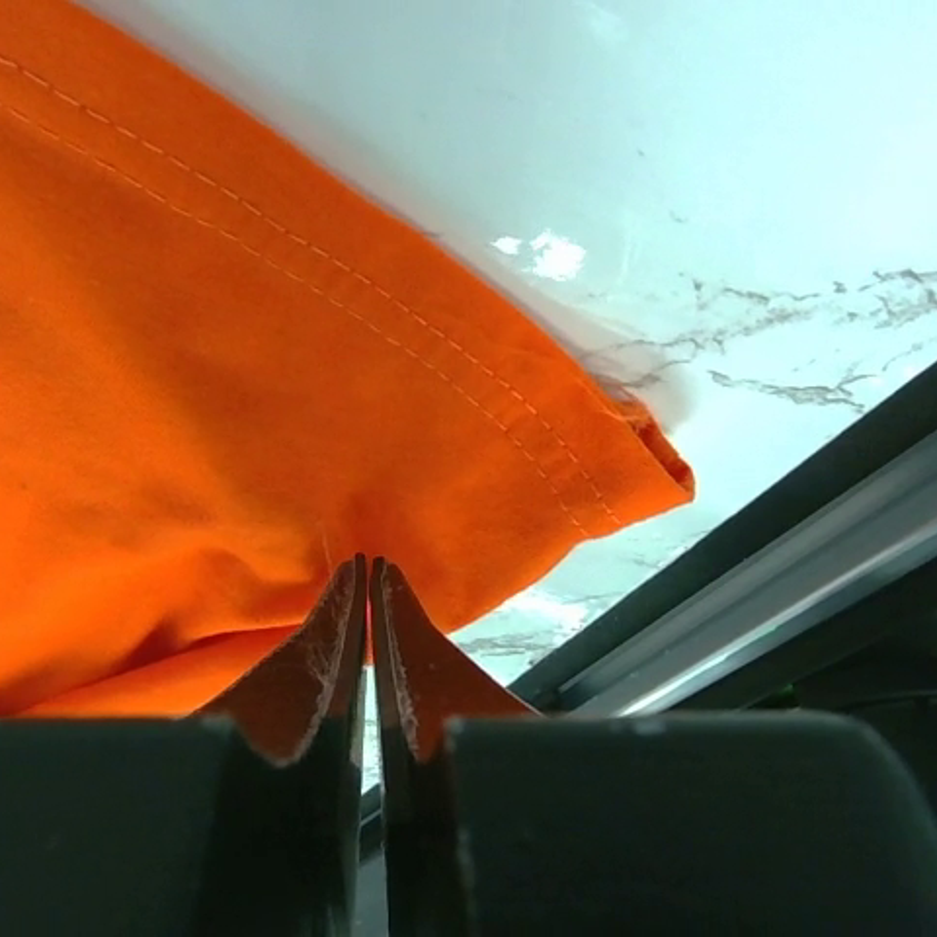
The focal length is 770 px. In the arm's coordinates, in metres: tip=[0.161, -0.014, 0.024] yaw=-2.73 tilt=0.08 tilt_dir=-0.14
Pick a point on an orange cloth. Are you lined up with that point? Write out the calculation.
Orange cloth: at (104, 371)
Going straight down, the gripper lands at: (369, 543)
Gap right in the picture ≈ -0.045 m
Gap up in the picture ≈ 0.039 m
Picture right, in the arm's axes = (cos(yaw), sin(yaw)) = (cos(-2.73), sin(-2.73)) = (-0.916, -0.400)
Picture up, in the arm's axes = (-sin(yaw), cos(yaw)) = (0.400, -0.916)
Move = gap right × picture right + gap up × picture up = -0.045 × (-0.916, -0.400) + 0.039 × (0.400, -0.916) = (0.057, -0.018) m
Target = tip + move = (0.161, -0.014) + (0.057, -0.018) = (0.218, -0.032) m
Distance to move = √(0.057² + (-0.018)²) = 0.060 m
Lined up (within 0.02 m)? 0.060 ≥ 0.02, so no
